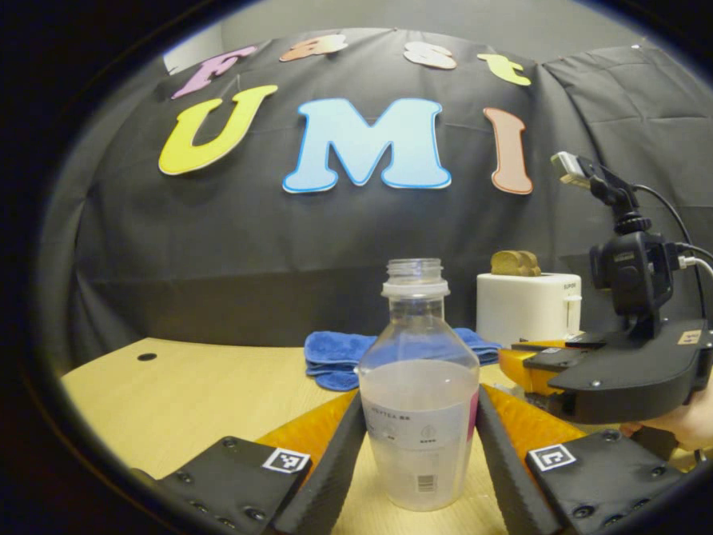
Relative to pixel (547, 303), how far back does pixel (583, 237) sit in inches? Leave out the unit. 5.6
How far into the scene is pixel (410, 434), counting from the camera in inches? Leave out the unit. 3.5
Let me check the distance from pixel (440, 381) to pixel (410, 434). (Unit: inches) Leave out the unit. 1.3
Estimate, in the real 3D scene, the distance from pixel (583, 237) to pixel (485, 261). (Unit: inches) Leave out the unit. 11.9
Please report the distance between the lens and pixel (440, 381). (Unit: inches) Leave out the unit. 3.6
